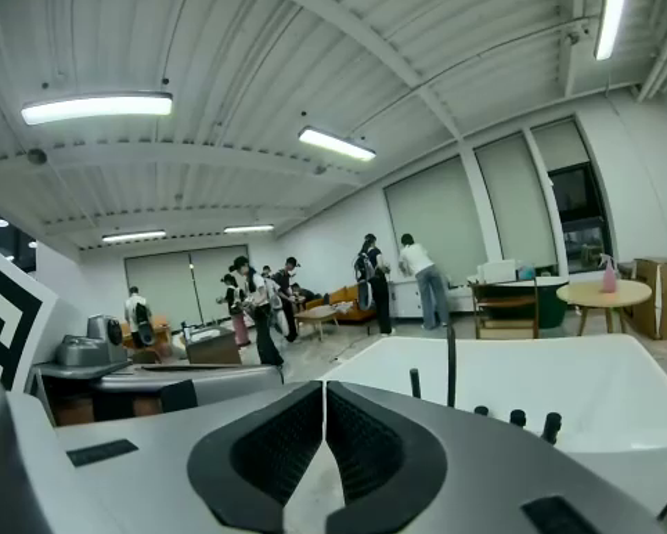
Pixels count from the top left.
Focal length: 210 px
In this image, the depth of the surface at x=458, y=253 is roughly 298 centimetres.
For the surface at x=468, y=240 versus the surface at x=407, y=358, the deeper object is the surface at x=468, y=240.
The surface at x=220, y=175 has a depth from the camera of 262 centimetres.
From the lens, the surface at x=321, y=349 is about 286 centimetres away.
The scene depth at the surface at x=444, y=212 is 306 centimetres.
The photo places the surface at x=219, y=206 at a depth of 360 centimetres.
